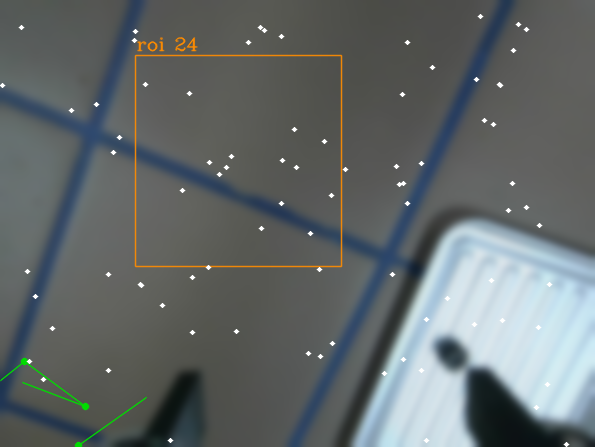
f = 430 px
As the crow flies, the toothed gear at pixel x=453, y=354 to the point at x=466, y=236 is 9.5 cm.
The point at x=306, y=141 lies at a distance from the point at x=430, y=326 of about 18.1 cm.
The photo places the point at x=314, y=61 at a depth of 30.9 cm.
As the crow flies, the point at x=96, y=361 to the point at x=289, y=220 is 19.6 cm.
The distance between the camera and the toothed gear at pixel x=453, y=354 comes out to 34.7 cm.
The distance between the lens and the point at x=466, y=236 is 33.7 cm.
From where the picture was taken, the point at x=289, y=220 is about 33.2 cm away.
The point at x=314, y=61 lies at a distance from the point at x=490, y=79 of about 12.9 cm.
